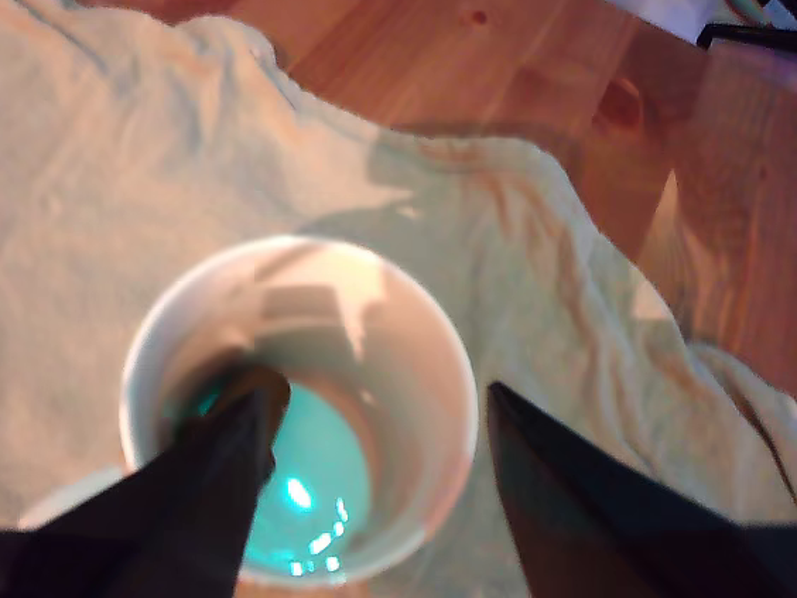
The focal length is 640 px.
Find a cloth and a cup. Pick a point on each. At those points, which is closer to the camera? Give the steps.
Cloth: at (85, 151), depth ≈ 25.5 cm
Cup: at (321, 308), depth ≈ 18.2 cm
Compare the depths: 18.2 < 25.5
Answer: cup
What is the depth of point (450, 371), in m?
0.157
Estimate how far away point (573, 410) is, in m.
0.236
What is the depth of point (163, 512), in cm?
8.1
